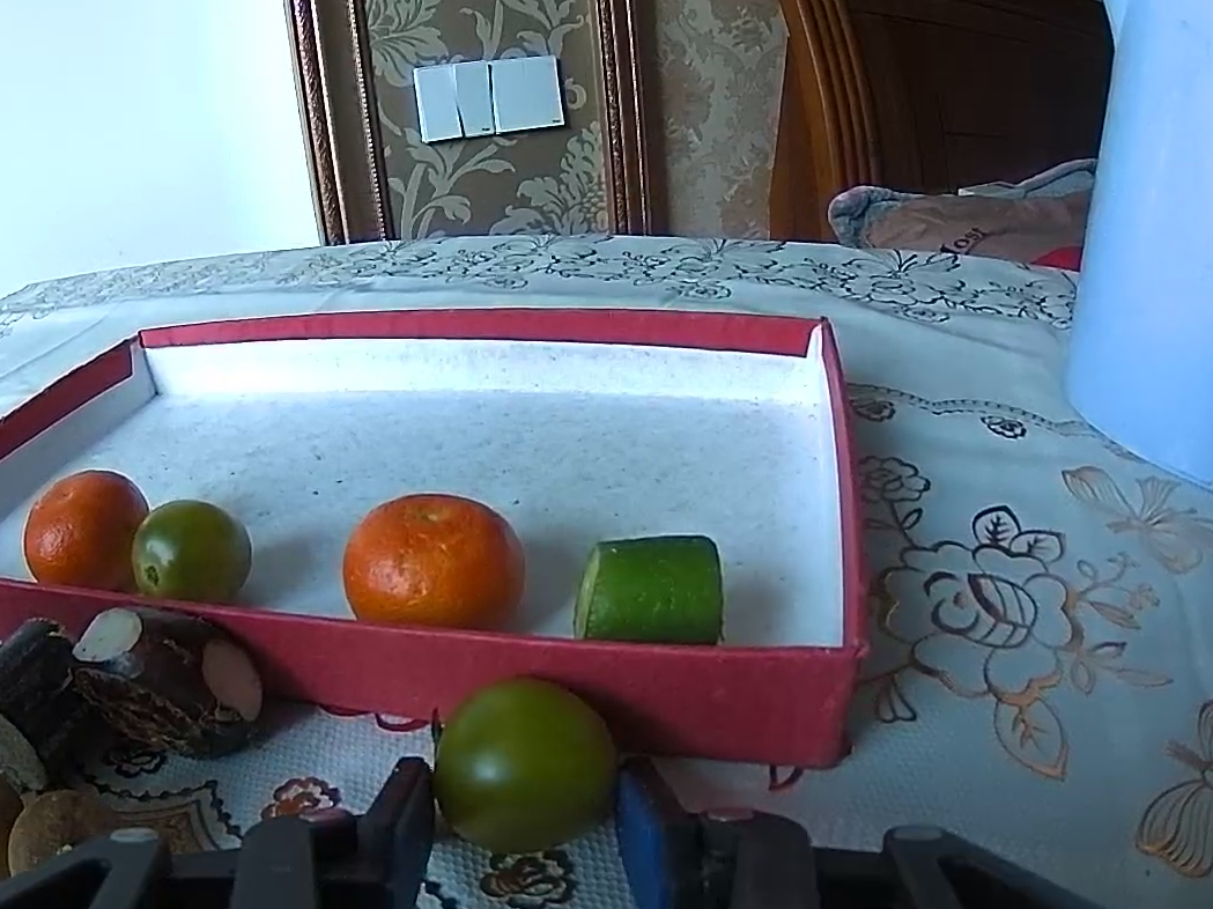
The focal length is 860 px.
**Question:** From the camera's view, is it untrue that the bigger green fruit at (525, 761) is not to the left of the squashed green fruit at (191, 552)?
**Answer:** no

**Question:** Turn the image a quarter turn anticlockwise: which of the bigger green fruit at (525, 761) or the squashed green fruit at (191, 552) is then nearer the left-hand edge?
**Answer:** the squashed green fruit

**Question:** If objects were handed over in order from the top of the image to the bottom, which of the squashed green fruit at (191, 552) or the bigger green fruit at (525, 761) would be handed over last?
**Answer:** the bigger green fruit

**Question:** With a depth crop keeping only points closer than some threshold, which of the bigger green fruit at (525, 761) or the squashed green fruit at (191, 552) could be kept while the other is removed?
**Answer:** the bigger green fruit

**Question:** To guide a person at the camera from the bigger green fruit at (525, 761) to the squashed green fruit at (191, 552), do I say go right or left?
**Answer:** left

